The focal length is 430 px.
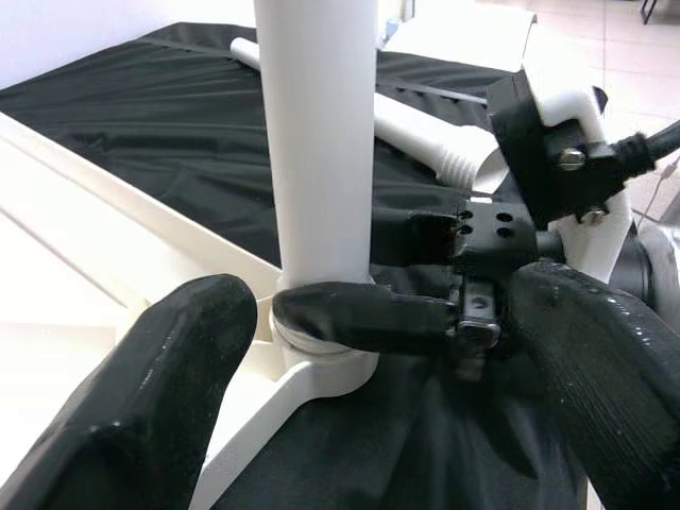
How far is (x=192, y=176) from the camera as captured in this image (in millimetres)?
322

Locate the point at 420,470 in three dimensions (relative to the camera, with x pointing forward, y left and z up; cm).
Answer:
(17.0, -2.8, -8.6)

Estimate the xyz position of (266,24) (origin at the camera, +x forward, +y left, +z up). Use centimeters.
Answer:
(12.8, 2.5, 6.8)

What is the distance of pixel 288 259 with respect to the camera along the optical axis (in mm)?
177

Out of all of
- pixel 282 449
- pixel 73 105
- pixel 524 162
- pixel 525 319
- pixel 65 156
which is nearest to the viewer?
pixel 525 319

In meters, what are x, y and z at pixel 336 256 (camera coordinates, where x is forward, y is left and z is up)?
(0.171, 0.005, -0.001)

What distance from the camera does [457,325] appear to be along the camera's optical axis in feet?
0.482

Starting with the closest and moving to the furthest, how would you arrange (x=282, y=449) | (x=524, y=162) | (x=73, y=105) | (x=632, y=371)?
(x=632, y=371)
(x=524, y=162)
(x=282, y=449)
(x=73, y=105)

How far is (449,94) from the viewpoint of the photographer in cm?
43.5

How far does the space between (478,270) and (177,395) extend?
11.8cm

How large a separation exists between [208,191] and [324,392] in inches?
7.15

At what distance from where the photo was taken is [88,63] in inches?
19.46

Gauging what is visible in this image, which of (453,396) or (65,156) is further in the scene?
(65,156)

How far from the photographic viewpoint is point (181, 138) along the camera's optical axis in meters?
0.354

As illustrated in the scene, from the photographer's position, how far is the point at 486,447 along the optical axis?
0.567 ft

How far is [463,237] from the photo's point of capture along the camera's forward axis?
0.160 m

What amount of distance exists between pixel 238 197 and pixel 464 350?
21.0cm

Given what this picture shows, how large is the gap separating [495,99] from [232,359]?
10.5 centimetres

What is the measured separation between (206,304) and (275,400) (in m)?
0.104

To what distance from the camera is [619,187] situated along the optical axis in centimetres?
12.7

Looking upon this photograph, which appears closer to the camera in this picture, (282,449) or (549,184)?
(549,184)

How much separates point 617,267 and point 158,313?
6.97 inches
